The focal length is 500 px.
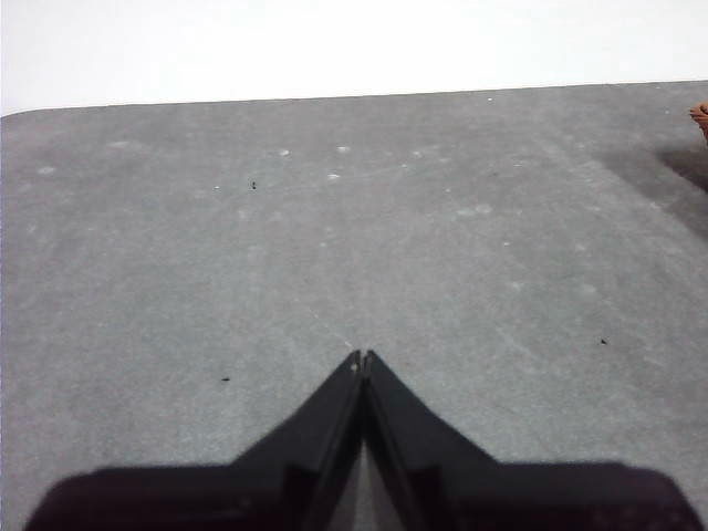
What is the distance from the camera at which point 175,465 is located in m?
0.231

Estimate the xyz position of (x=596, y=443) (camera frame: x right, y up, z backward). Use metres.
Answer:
(0.111, -0.084, -0.239)

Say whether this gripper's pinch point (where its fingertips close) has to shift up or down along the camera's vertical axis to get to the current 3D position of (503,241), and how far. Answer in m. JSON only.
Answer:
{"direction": "up", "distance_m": 0.046}

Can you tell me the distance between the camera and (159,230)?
1.311ft

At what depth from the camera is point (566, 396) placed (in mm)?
262

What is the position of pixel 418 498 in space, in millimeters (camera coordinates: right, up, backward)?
(7, -30, -66)

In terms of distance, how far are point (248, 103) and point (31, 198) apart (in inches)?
12.08

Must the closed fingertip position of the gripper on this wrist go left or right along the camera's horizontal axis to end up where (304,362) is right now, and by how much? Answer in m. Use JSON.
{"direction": "left", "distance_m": 0.032}

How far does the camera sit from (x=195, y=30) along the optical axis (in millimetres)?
622

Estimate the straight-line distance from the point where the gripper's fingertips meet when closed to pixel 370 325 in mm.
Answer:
174

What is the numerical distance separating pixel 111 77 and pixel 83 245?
35.6 centimetres

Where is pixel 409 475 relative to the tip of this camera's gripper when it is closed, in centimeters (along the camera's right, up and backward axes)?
(0.7, -0.3, 6.0)

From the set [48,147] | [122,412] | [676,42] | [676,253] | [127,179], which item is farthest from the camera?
[676,42]

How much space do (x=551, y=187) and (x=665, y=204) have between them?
0.306ft

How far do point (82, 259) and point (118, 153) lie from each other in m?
0.206

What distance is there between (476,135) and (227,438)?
1.459 ft

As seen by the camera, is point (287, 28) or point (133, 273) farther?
point (287, 28)

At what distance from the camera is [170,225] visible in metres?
0.406

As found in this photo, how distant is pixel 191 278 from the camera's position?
347 millimetres

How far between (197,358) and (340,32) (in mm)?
506

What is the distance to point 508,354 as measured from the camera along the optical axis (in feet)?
0.942

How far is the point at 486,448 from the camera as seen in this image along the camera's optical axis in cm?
23.7

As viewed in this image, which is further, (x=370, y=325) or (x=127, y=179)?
(x=127, y=179)

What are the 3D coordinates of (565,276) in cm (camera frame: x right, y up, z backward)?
(14.1, -0.7, -34.9)

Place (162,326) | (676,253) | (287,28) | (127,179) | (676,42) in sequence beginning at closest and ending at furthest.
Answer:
1. (162,326)
2. (676,253)
3. (127,179)
4. (287,28)
5. (676,42)

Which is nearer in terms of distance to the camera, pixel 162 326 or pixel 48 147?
pixel 162 326

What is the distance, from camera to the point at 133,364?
28.1cm
